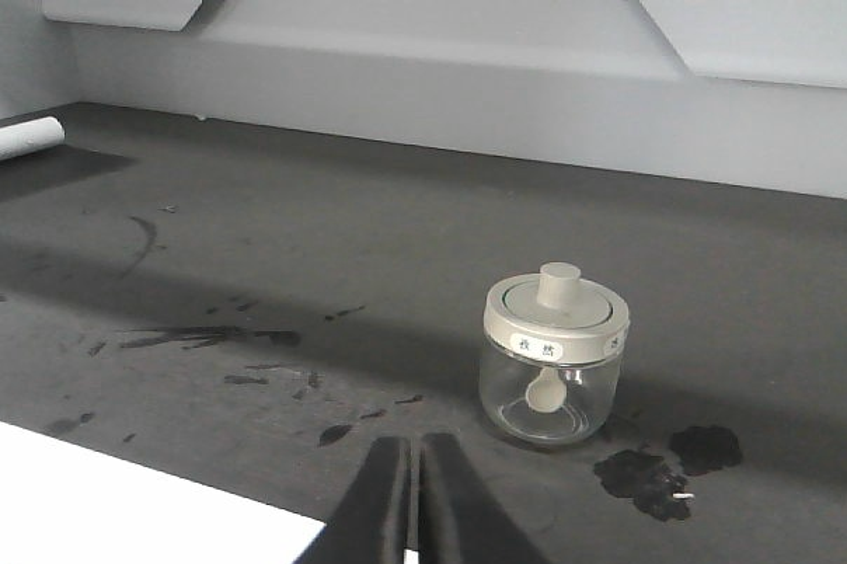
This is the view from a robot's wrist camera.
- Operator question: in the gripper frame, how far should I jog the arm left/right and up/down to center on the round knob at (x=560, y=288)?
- right 0.081m, then down 0.052m
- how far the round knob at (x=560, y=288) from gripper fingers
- 0.277m
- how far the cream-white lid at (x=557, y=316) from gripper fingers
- 0.272m
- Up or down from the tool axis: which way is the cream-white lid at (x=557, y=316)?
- down
